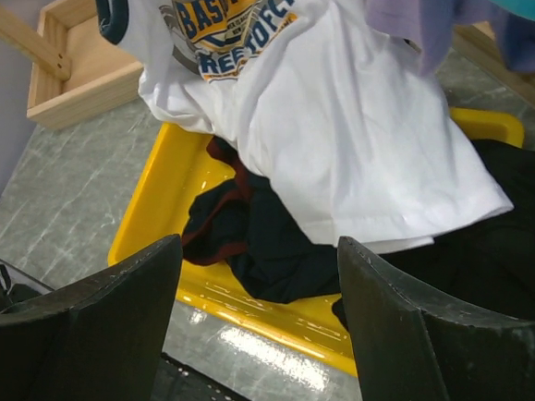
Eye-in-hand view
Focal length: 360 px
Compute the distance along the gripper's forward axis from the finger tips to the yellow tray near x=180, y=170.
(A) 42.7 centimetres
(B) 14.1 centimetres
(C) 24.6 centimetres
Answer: (C)
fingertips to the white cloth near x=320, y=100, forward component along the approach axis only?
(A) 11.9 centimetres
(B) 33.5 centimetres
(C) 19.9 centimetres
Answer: (C)
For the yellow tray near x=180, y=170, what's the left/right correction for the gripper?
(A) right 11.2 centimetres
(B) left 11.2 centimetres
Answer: (B)
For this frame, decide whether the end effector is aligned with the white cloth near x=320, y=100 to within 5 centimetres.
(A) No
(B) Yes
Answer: (A)
